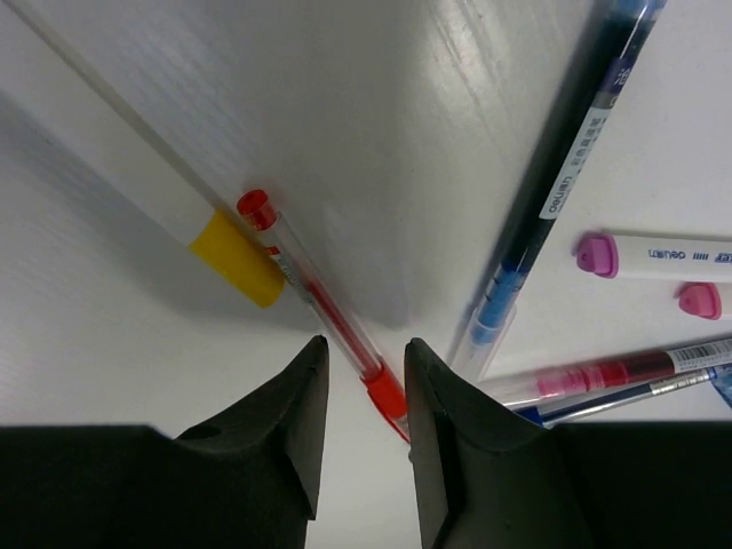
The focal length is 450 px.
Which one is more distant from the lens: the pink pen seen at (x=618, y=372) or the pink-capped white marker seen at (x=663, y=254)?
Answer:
the pink pen
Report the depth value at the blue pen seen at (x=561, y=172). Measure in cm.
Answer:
10.8 cm
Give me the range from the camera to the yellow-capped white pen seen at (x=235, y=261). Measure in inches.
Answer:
4.8 in
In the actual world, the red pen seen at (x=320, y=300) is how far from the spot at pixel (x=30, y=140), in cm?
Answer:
8.3 cm
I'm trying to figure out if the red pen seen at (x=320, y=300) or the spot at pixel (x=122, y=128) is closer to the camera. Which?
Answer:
the spot at pixel (x=122, y=128)
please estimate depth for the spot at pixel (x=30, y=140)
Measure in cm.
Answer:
10.1 cm
